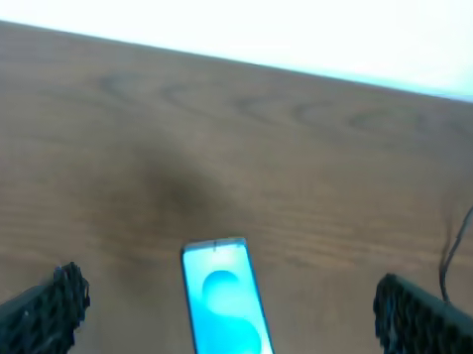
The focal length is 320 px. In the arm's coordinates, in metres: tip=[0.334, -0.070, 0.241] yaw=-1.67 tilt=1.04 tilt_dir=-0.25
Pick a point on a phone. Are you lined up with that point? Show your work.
Phone: pixel (227, 296)
Going straight down, the gripper lands at: (160, 353)
Error right in the picture: about 0.060 m
Error up in the picture: about 0.052 m
Picture right, in the arm's axes = (cos(yaw), sin(yaw)) = (cos(-1.67), sin(-1.67)) = (-0.099, -0.995)
Picture up, in the arm's axes = (-sin(yaw), cos(yaw)) = (0.995, -0.099)
Move = error right * picture right + error up * picture up = 0.060 * (-0.099, -0.995) + 0.052 * (0.995, -0.099) = (0.046, -0.065) m
Goal = tip + move = (0.334, -0.070) + (0.046, -0.065) = (0.380, -0.135) m
Length of the move = sqrt(0.046^2 + (-0.065)^2) = 0.080 m
Lined up (within 0.02 m)? 0.080 >= 0.02, so no
